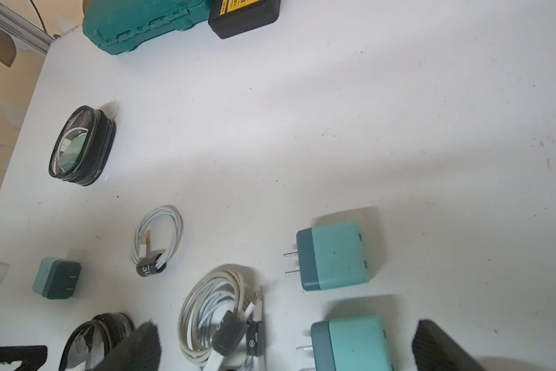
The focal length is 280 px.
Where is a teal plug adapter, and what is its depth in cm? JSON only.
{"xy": [330, 245], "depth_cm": 19.6}
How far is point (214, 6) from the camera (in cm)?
35.3
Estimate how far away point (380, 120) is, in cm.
23.7
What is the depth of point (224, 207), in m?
0.282
